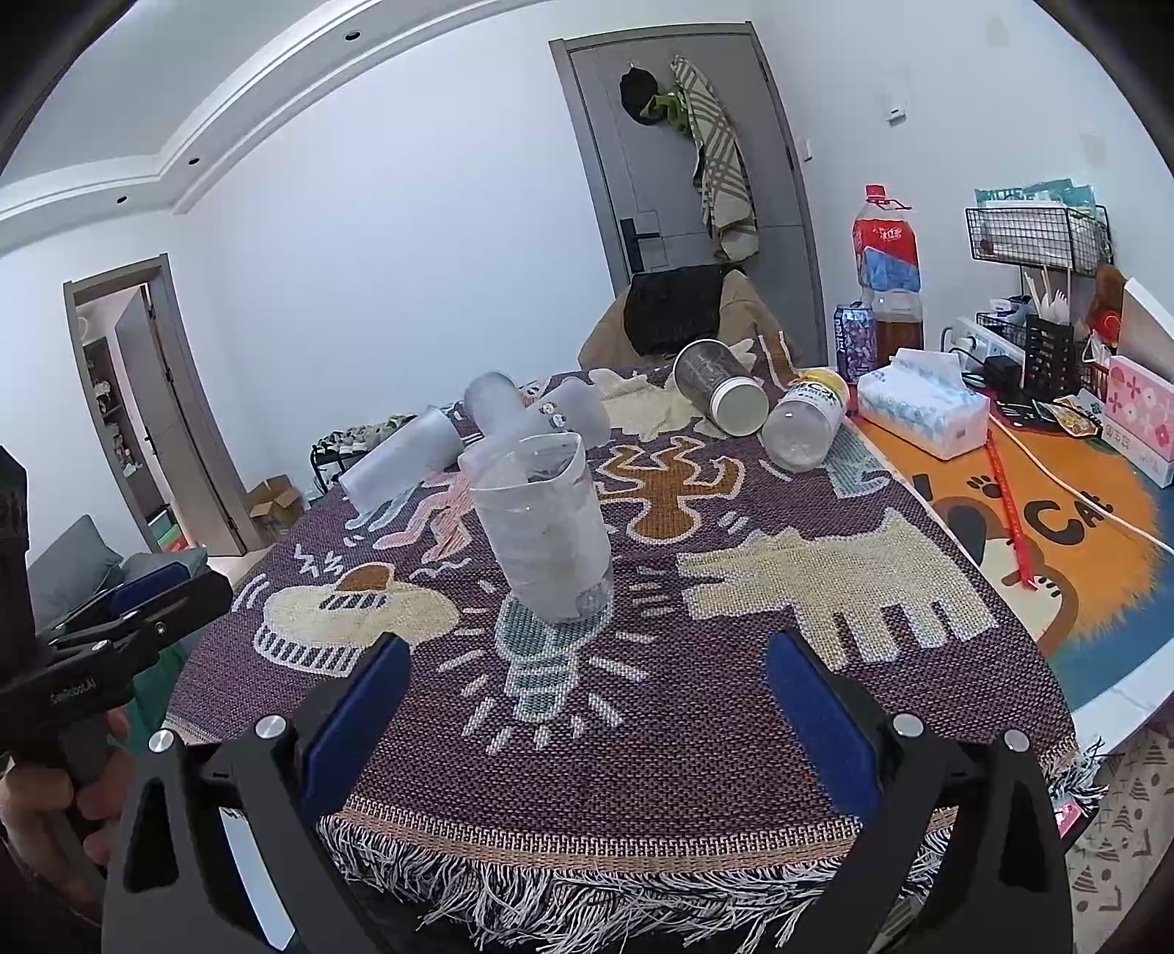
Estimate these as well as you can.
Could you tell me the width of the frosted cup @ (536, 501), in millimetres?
About 64 millimetres, judging by the image.
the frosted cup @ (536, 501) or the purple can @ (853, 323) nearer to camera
The frosted cup.
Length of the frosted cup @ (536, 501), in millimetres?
I'd put the frosted cup @ (536, 501) at 114 millimetres.
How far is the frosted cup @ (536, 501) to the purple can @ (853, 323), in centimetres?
Looks like 52.6 centimetres.
